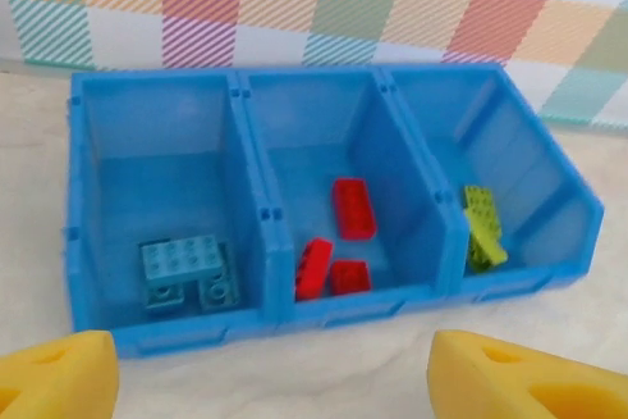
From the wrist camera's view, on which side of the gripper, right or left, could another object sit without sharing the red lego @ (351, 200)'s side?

left

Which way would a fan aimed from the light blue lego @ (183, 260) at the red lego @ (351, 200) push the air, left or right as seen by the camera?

right

